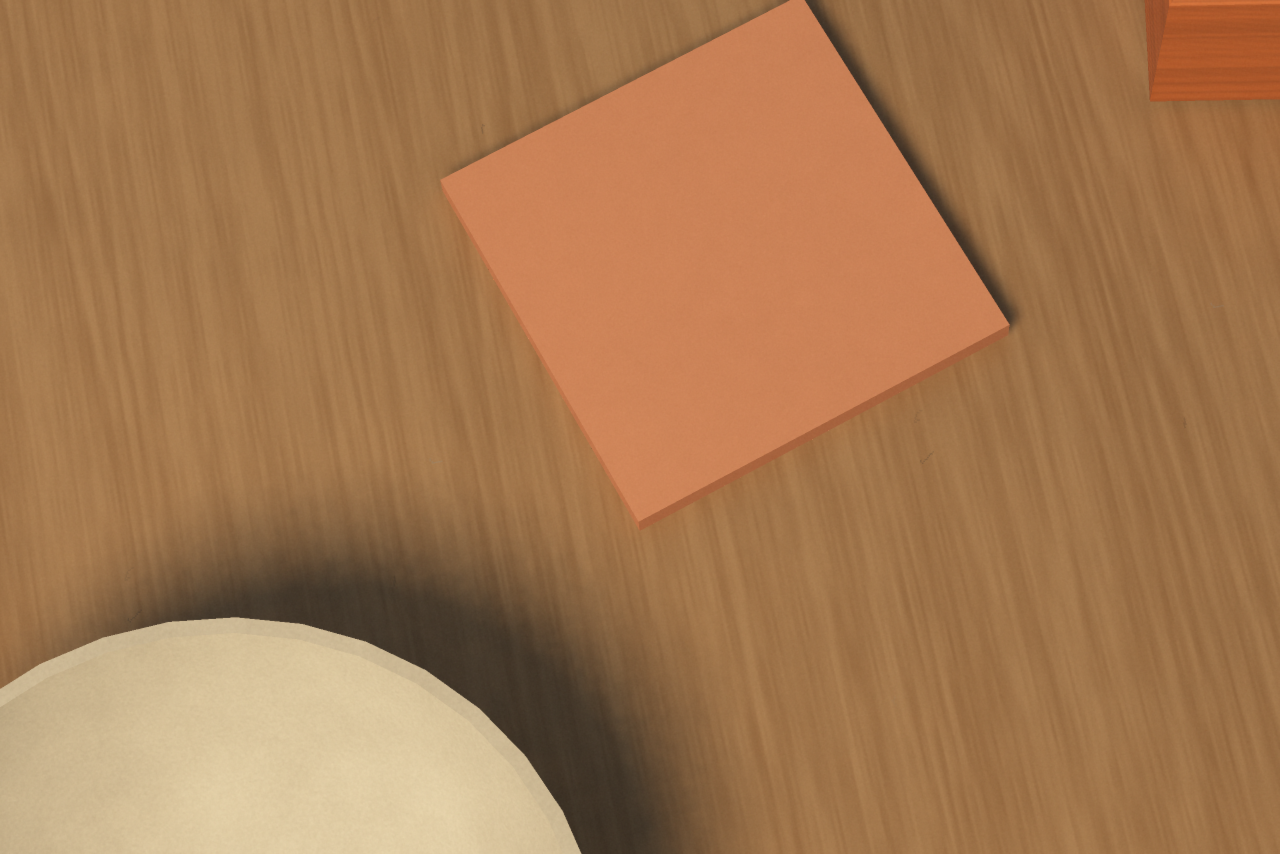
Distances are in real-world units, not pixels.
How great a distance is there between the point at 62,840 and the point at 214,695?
4.1 centimetres

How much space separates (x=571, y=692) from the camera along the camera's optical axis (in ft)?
2.39

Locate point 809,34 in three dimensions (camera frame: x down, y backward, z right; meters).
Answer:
(-0.080, -0.769, 0.035)

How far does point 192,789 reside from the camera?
2.337ft

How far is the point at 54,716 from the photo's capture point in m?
0.70

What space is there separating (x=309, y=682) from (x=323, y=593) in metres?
0.04

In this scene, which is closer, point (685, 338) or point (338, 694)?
point (338, 694)

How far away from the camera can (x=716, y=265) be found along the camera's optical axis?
752mm

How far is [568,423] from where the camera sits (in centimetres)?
74.8

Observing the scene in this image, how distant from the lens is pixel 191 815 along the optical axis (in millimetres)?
714

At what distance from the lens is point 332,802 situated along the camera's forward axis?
0.71 m

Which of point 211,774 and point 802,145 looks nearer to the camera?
point 211,774

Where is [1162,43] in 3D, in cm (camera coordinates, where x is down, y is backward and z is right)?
(-7.5, -74.0, 10.3)

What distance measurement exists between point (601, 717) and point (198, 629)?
8.4 centimetres

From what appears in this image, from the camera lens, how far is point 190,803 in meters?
0.71

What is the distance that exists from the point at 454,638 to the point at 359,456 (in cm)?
4.3

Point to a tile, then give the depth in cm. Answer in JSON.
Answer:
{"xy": [723, 261], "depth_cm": 75.2}

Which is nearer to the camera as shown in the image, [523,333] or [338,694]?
[338,694]
